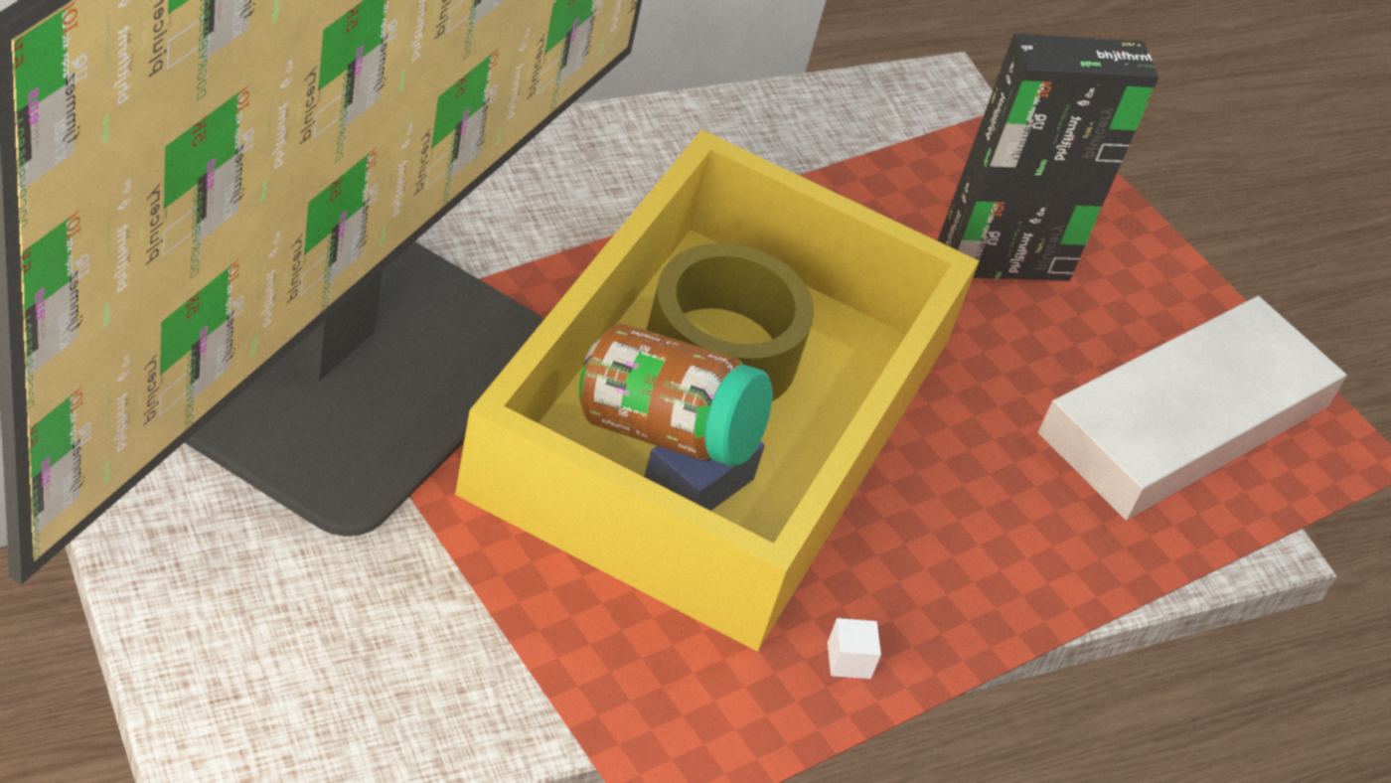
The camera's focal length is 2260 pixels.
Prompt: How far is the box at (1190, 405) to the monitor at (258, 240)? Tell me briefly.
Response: roughly 0.62 meters

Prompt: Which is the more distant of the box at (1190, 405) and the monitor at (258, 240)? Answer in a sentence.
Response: The box is more distant.

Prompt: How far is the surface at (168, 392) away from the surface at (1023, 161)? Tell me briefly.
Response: About 0.59 meters, straight-line.

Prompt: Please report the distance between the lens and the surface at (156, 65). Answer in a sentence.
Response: Its depth is about 0.99 meters.

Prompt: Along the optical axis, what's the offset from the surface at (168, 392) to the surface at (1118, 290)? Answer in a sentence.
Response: The gap is 0.40 meters.

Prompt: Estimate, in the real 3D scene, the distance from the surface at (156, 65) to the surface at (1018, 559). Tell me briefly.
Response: Estimated: 0.63 meters.

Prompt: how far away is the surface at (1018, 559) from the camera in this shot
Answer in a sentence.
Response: I'd estimate 1.37 meters.

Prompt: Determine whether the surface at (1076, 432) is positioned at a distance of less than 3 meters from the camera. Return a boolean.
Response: True

